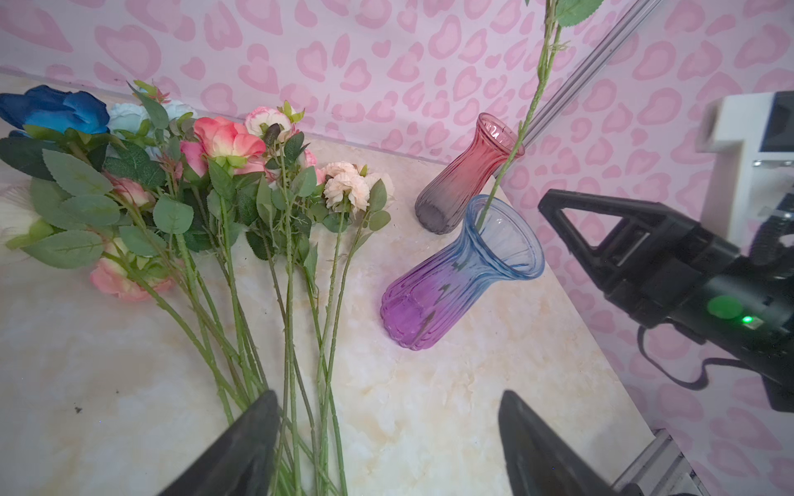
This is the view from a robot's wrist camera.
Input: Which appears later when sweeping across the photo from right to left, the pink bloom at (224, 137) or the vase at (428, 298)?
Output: the pink bloom
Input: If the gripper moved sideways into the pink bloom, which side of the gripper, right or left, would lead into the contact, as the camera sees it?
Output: left
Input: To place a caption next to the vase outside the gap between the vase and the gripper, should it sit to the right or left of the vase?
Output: right
